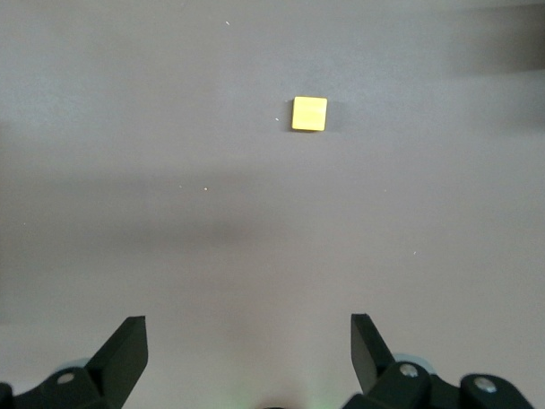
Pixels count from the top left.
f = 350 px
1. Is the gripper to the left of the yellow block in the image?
yes
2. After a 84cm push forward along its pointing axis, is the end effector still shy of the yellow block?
no
